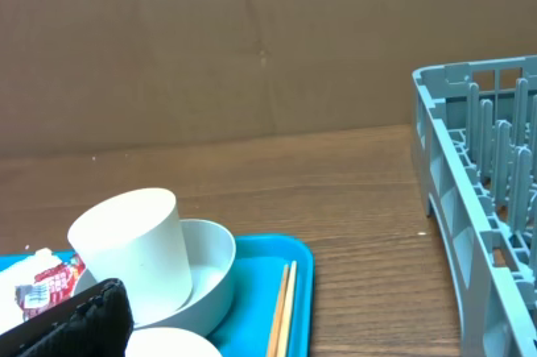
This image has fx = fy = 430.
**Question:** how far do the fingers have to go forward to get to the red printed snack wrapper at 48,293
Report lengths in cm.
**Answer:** 20.1 cm ahead.

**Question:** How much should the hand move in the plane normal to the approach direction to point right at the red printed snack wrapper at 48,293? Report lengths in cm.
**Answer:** Move 24.1 cm to the left and 19.0 cm down.

